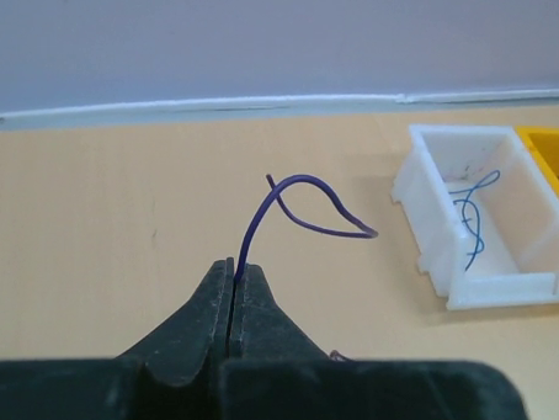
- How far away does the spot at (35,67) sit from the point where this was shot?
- 50.2 cm
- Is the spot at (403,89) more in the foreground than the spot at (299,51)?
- No
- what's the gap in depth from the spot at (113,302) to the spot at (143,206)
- 6.8 cm
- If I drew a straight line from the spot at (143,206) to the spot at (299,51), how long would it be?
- 26.3 cm
